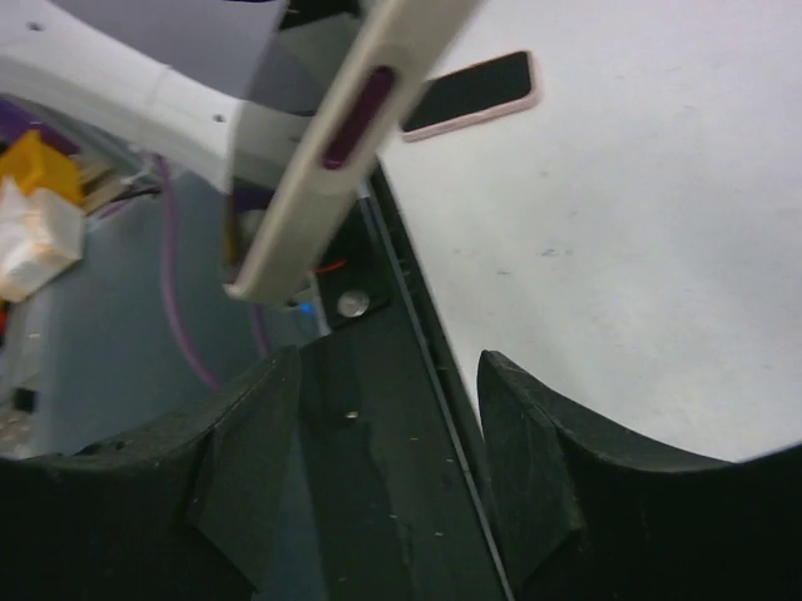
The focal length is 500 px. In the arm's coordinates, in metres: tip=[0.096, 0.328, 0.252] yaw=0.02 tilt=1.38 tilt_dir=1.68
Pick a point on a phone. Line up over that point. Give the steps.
Phone: at (499, 87)
Going straight down, the gripper lands at: (388, 360)
Offset right in the picture ≈ 0.009 m
Offset up in the picture ≈ 0.375 m
Picture right, in the arm's axes = (cos(yaw), sin(yaw)) = (cos(0.02), sin(0.02)) = (1.000, 0.020)
Picture up, in the arm's axes = (-sin(yaw), cos(yaw)) = (-0.020, 1.000)
Move = offset right · picture right + offset up · picture up = 0.009 · (1.000, 0.020) + 0.375 · (-0.020, 1.000) = (0.001, 0.375) m
Target = tip + move = (0.096, 0.328) + (0.001, 0.375) = (0.097, 0.703) m
Distance to move = √(0.001² + 0.375²) = 0.375 m
Lined up before moving (within 0.02 m)? 0.375 ≥ 0.02, so no
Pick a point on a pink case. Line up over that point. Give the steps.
Pink case: at (530, 100)
Going straight down, the gripper lands at: (388, 360)
Offset right in the picture ≈ 0.036 m
Offset up in the picture ≈ 0.347 m
Picture right, in the arm's axes = (cos(yaw), sin(yaw)) = (cos(0.02), sin(0.02)) = (1.000, 0.020)
Picture up, in the arm's axes = (-sin(yaw), cos(yaw)) = (-0.020, 1.000)
Move = offset right · picture right + offset up · picture up = 0.036 · (1.000, 0.020) + 0.347 · (-0.020, 1.000) = (0.029, 0.348) m
Target = tip + move = (0.096, 0.328) + (0.029, 0.348) = (0.125, 0.676) m
Distance to move = √(0.029² + 0.348²) = 0.349 m
Lined up before moving (within 0.02 m)? 0.349 ≥ 0.02, so no
